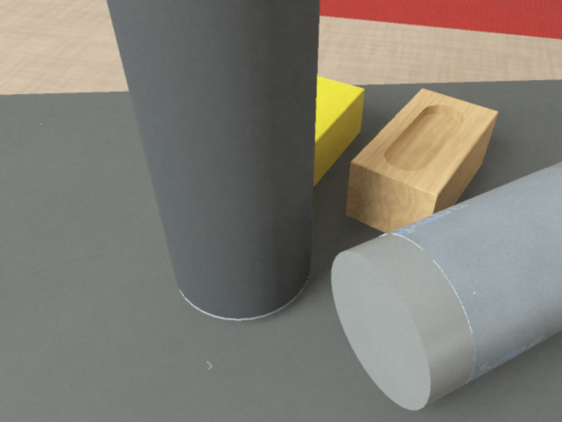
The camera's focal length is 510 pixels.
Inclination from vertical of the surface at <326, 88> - 90°
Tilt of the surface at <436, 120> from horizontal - 0°
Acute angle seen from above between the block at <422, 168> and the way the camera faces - 36°
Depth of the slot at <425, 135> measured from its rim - 0.5 cm
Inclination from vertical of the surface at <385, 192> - 0°
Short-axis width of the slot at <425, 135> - 1.8 cm
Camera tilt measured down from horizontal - 44°
